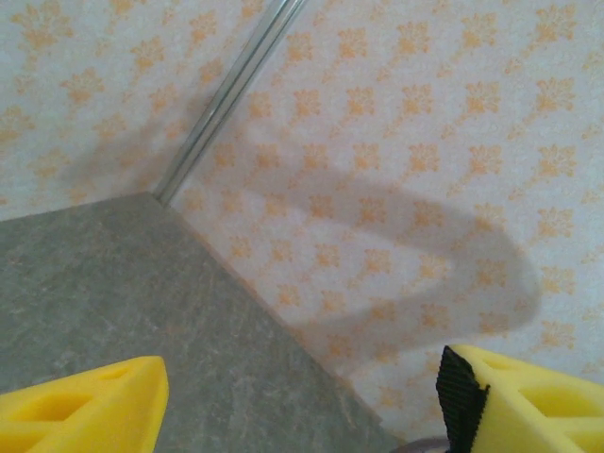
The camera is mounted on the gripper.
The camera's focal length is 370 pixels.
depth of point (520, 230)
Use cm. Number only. 58.8
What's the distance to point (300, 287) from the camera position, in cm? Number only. 74.9
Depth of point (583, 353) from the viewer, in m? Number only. 0.595
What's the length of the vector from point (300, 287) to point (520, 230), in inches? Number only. 15.8
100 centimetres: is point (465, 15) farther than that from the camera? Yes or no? no
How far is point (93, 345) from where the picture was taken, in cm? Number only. 46.6
